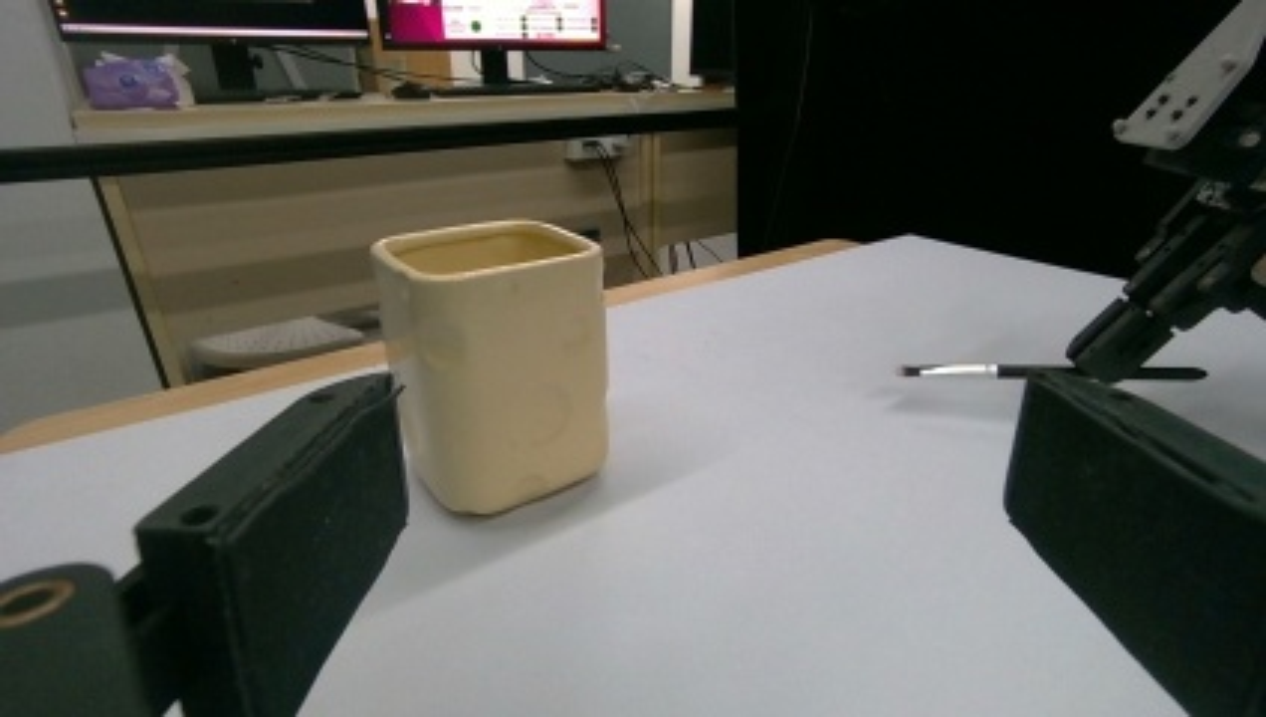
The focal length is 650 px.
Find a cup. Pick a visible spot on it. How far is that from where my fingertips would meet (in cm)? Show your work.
Where the fingertips would meet: pixel (689, 401), depth ≈ 11.4 cm
Cup: pixel (491, 288), depth ≈ 23.8 cm
Ahead = object depth − fingertip depth = 23.8 − 11.4 = 12.4 cm
Right of the fingertips ≈ -6.2 cm
Down from the fingertips ≈ -3.3 cm
Distance = √(ahead² + right² + down²) = √(12.4² + (-6.2)² + (-3.3)²) = 14.3 cm
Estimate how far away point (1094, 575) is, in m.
0.077
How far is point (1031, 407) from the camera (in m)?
0.087
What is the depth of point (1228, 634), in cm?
6.1
